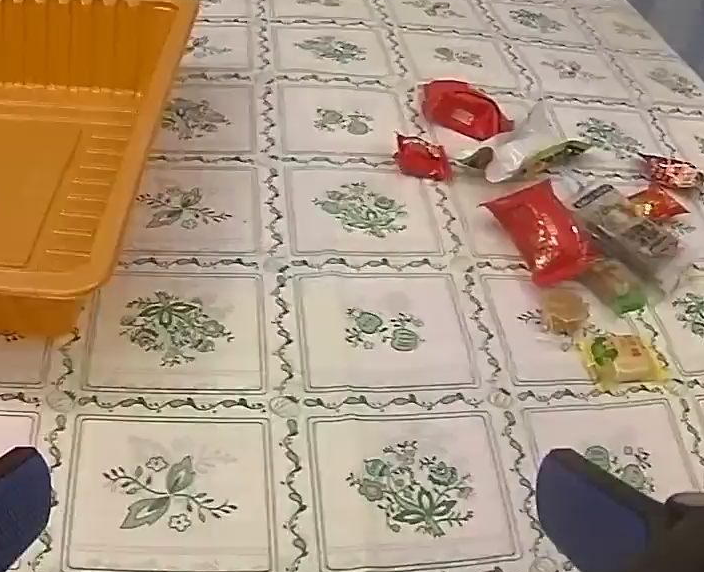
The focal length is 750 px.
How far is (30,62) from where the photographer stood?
456 mm

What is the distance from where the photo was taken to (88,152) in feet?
1.388

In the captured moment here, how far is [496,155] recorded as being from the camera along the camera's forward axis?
436 millimetres

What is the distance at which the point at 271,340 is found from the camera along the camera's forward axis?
351 millimetres

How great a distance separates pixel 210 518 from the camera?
283mm

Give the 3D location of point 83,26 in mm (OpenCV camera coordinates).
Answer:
(-174, -171, 445)

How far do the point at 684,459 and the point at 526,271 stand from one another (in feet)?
0.446

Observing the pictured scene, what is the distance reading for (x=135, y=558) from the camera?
26.6cm

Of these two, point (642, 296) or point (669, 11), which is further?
point (669, 11)

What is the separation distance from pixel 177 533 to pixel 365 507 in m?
0.077

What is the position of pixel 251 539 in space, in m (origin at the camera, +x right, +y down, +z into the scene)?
(-0.038, 0.100, 0.280)

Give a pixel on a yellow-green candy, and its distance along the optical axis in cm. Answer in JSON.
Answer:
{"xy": [623, 360], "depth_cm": 35.9}

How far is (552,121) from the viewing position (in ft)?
1.705

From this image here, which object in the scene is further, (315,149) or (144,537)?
(315,149)

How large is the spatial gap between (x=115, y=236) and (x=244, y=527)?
128mm

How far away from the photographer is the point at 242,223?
402mm

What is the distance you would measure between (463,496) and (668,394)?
0.430 feet

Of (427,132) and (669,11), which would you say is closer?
(427,132)
